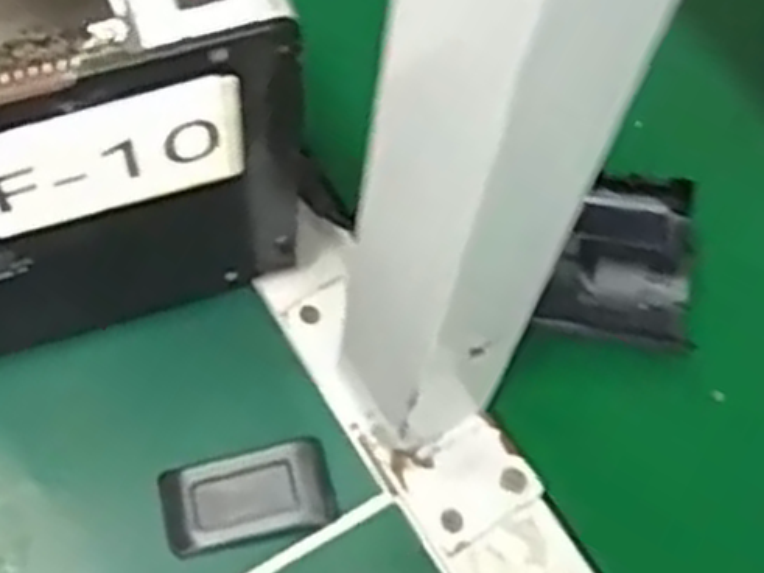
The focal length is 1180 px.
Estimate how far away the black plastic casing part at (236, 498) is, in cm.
38.2
